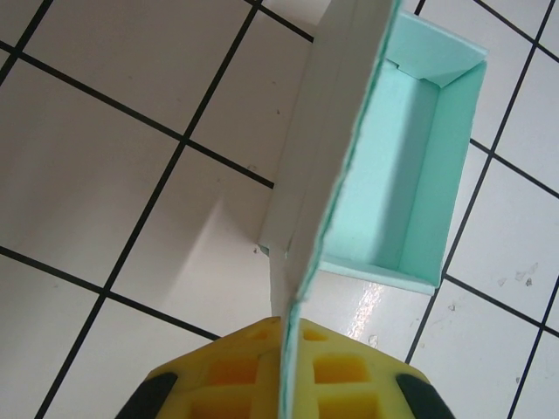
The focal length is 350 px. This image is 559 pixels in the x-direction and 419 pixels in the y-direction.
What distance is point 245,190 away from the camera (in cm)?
21.6

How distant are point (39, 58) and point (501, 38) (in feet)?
1.041

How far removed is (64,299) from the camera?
7.54 inches

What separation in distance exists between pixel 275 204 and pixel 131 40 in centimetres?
12.9

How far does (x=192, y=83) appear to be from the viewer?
210mm

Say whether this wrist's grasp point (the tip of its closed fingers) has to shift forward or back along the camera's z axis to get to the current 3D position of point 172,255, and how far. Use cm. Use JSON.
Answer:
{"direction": "forward", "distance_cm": 11.2}

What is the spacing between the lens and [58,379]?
0.623ft

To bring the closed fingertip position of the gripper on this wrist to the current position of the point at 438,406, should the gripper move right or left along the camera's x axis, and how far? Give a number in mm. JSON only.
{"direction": "right", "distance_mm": 25}

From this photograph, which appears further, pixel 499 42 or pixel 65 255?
pixel 499 42

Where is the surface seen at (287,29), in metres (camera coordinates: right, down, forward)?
(0.007, -0.119, 0.225)

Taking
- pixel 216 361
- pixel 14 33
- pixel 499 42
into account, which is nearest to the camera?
pixel 216 361

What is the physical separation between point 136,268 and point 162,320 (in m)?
0.034

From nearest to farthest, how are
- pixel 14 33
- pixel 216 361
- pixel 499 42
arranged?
1. pixel 216 361
2. pixel 14 33
3. pixel 499 42

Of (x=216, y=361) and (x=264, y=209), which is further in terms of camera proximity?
(x=264, y=209)

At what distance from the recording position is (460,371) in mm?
249

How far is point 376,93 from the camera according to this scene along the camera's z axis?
9.28 inches

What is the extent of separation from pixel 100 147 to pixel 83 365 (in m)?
0.124

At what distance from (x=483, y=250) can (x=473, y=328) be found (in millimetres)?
58

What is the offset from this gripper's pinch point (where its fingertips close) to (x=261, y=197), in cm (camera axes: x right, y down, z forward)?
(-1.2, -4.3, 12.5)

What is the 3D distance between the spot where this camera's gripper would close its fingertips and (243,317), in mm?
127

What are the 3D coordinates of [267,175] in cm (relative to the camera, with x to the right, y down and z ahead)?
(-0.6, -2.3, 22.0)

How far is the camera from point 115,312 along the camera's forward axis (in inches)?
7.77

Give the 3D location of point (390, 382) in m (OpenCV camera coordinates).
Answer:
(0.020, 0.031, 0.061)

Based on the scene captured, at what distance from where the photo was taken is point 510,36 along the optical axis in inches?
10.43

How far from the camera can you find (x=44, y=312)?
7.44 inches

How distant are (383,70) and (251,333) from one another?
0.708ft
